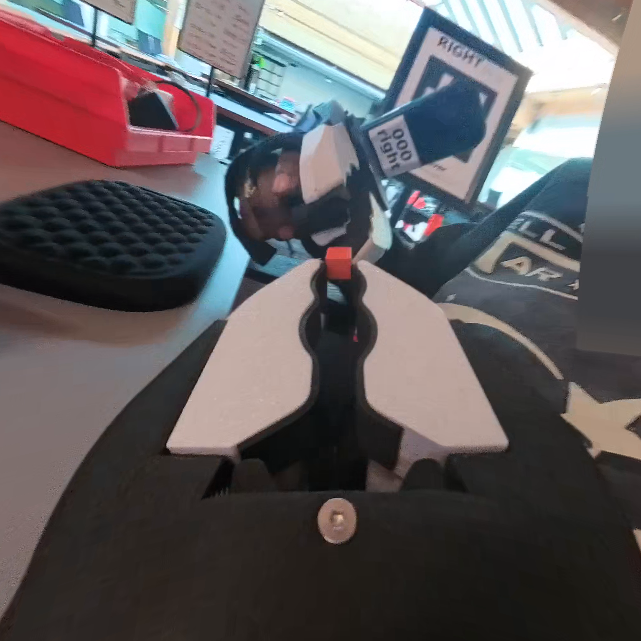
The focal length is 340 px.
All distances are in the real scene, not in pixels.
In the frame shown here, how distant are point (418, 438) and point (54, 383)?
0.150 meters

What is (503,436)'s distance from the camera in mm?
65

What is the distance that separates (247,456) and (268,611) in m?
0.025

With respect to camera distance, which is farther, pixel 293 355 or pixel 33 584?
pixel 293 355

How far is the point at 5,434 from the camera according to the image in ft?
0.413

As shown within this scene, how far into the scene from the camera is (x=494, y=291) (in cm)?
22.7

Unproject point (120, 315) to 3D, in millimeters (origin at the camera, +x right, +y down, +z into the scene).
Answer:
(-110, -4, 194)

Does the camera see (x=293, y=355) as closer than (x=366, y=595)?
No

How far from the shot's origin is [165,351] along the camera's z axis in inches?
7.23

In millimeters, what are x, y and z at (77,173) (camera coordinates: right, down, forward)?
(-241, -149, 339)

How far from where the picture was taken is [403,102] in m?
0.573

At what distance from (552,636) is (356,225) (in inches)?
6.45

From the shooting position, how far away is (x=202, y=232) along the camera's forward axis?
284 mm

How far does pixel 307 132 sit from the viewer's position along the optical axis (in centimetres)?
17.7

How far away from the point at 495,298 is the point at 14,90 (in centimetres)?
52.5

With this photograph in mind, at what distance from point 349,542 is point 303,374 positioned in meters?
0.035

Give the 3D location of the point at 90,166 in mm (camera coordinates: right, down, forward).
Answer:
(-250, -170, 370)

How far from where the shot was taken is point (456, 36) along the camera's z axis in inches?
22.04

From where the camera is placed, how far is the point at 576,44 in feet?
12.676
